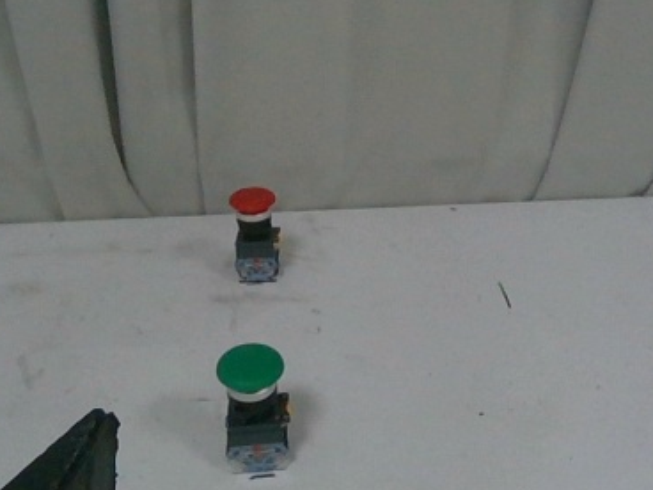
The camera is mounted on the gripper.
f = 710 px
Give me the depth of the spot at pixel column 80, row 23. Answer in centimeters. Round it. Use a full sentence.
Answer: From the viewpoint of this photo, the spot at pixel column 80, row 23 is 58 cm away.
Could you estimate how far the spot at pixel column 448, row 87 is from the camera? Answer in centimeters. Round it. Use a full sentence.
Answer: The spot at pixel column 448, row 87 appears at a camera distance of 64 cm.
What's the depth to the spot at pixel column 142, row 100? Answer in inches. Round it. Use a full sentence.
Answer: The spot at pixel column 142, row 100 has a depth from the camera of 25 in.
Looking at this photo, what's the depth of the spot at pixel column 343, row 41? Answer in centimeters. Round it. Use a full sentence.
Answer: The distance between the lens and the spot at pixel column 343, row 41 is 61 cm.
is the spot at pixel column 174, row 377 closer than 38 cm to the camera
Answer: No
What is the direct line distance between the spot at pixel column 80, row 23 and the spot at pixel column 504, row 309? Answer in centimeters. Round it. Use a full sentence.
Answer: The segment joining the spot at pixel column 80, row 23 and the spot at pixel column 504, row 309 has a length of 42 cm.
